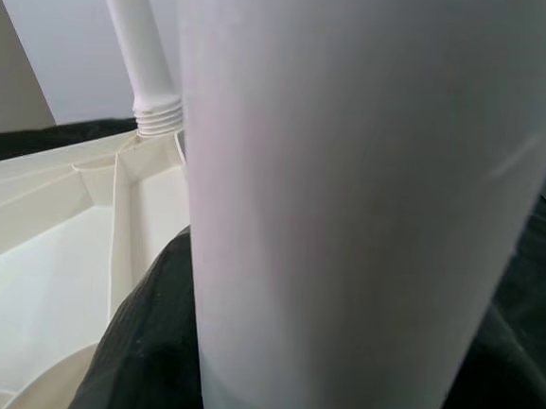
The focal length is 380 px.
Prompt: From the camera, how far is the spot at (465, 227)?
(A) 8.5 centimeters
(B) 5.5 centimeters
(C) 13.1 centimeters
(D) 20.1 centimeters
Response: (B)

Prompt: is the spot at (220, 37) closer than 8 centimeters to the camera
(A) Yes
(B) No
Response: (A)

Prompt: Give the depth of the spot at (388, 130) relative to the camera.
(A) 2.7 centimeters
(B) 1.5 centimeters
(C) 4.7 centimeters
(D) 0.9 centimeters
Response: (C)

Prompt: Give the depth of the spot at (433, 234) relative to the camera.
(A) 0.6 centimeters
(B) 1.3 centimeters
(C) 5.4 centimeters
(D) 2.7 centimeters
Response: (C)

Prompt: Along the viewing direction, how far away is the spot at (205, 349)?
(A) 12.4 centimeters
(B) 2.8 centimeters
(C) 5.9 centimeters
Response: (C)

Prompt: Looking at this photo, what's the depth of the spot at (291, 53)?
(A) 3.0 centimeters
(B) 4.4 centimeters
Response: (B)

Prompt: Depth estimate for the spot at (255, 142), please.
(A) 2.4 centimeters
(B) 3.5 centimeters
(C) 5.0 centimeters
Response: (C)

